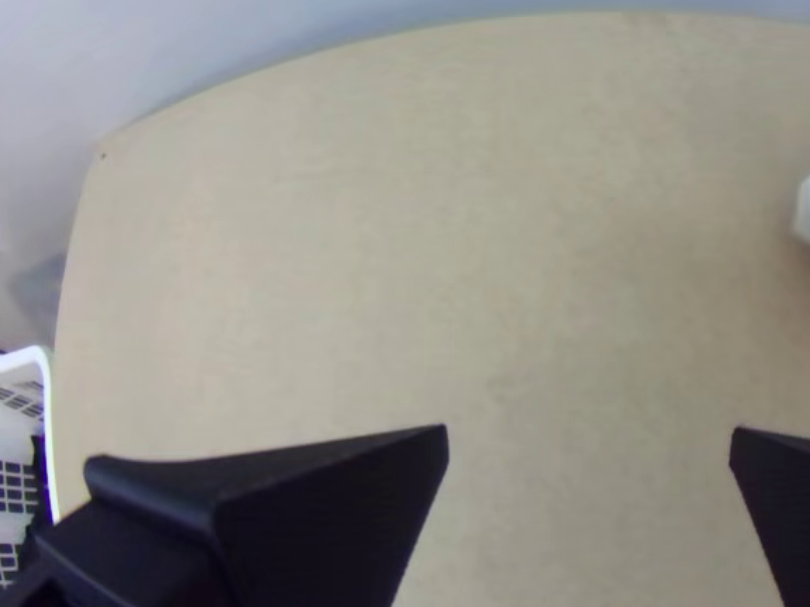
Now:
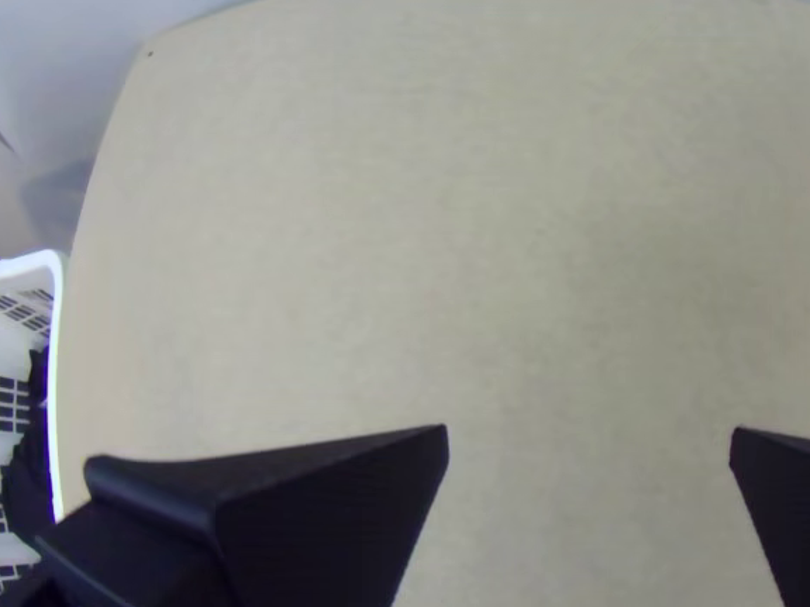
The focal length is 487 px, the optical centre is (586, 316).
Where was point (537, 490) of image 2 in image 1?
[461, 537]
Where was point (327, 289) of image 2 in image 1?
[263, 368]
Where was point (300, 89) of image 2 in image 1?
[228, 182]
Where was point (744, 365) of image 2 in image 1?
[654, 399]
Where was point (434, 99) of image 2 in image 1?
[341, 178]
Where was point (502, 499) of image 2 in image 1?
[430, 546]
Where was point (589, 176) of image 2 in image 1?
[484, 234]
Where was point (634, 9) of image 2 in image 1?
[526, 55]
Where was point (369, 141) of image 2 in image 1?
[288, 227]
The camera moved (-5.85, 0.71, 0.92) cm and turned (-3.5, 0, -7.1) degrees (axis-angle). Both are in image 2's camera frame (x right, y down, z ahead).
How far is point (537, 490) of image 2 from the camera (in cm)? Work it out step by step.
Match in image 1: (461, 537)
Lens distortion: too large to triangulate
Depth: about 24.6 cm
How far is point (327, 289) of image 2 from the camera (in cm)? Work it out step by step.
Match in image 1: (263, 368)
Lens distortion: too large to triangulate
Depth: about 25.3 cm
